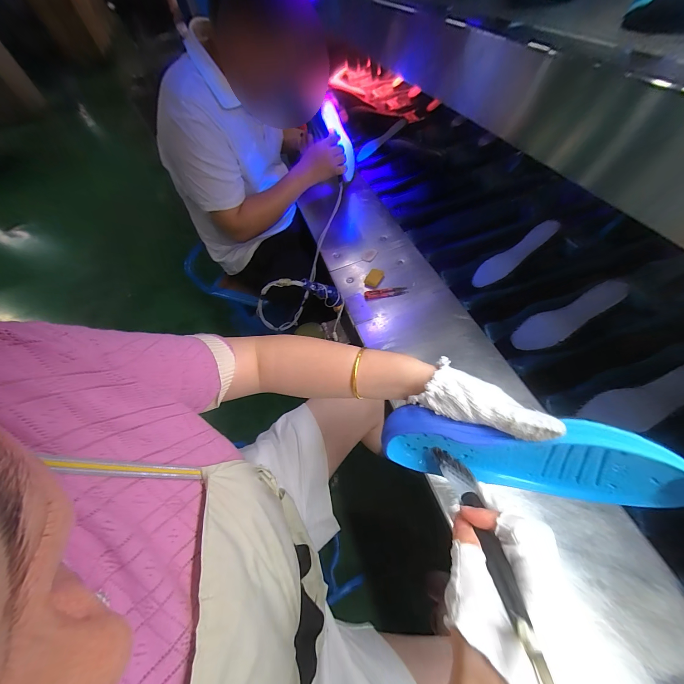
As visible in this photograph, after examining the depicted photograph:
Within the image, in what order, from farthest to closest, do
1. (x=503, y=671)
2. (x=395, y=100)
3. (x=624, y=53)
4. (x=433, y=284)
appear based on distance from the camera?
(x=395, y=100), (x=433, y=284), (x=624, y=53), (x=503, y=671)

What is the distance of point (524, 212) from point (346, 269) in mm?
583

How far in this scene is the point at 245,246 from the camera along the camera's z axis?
95.3 centimetres

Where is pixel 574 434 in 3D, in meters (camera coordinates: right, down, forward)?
(0.191, 0.076, 0.244)

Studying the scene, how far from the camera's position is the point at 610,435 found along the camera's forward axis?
0.233 m

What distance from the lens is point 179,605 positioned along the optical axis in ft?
0.628

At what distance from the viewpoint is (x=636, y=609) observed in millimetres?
370

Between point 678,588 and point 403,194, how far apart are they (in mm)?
1065

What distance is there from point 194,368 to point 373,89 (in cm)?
208.0

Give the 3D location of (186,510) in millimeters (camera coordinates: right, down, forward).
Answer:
(-120, 129, 228)

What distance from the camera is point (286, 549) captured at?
308mm

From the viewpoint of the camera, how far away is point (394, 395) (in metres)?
0.327

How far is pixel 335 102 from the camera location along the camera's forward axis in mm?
1473

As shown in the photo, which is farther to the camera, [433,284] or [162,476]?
[433,284]

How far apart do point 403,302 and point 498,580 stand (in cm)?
55.7

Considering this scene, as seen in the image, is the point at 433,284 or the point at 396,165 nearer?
the point at 433,284

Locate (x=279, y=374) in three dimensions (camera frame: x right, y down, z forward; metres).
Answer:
(-0.075, 0.039, 0.355)

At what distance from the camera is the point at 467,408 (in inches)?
10.91

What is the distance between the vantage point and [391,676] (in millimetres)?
366

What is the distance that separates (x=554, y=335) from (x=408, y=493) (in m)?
0.714

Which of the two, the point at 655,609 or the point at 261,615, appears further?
the point at 655,609

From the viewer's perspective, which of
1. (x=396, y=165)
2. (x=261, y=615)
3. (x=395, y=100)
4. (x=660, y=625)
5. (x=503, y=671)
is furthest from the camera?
(x=395, y=100)

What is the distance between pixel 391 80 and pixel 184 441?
7.079 feet
